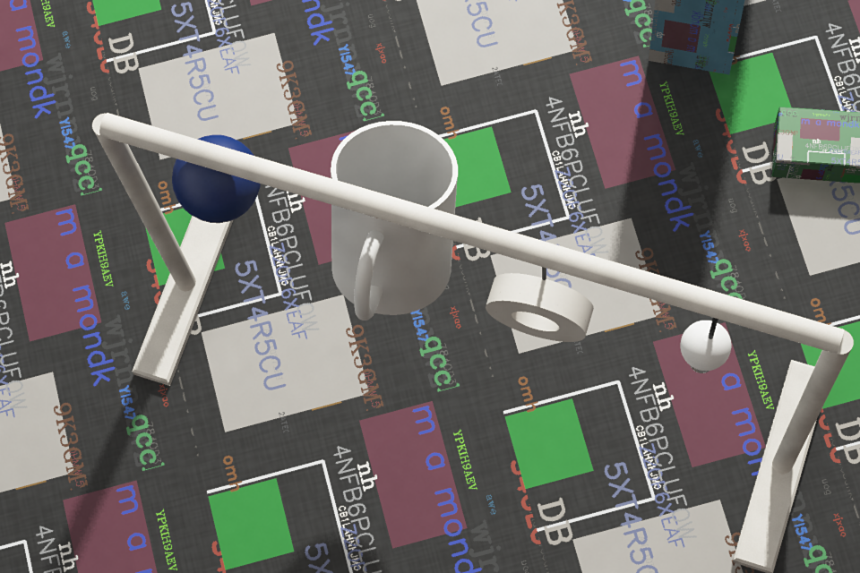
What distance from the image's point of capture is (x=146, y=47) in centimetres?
168.4

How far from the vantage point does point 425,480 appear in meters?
1.559

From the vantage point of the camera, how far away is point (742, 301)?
4.079ft

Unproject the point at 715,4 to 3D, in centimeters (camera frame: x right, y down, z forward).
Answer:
(21.2, -20.9, 153.9)

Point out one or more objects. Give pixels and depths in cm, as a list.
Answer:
- bulb (705, 347): 130.8 cm

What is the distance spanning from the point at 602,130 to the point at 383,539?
0.368 m

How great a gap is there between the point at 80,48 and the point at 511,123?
357mm

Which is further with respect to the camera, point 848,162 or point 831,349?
point 848,162

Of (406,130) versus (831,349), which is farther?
(406,130)

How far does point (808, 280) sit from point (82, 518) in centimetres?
58.1

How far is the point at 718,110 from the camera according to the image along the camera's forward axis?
1.641 meters

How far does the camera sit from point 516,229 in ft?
5.309

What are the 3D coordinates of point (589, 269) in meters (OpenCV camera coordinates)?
(0.096, -0.010, 1.253)

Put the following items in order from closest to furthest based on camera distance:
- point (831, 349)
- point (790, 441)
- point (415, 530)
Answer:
1. point (831, 349)
2. point (790, 441)
3. point (415, 530)

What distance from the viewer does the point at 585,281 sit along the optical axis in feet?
5.255

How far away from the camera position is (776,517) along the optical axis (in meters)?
1.525

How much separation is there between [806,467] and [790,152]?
0.792 ft

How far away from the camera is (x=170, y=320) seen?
1.597m
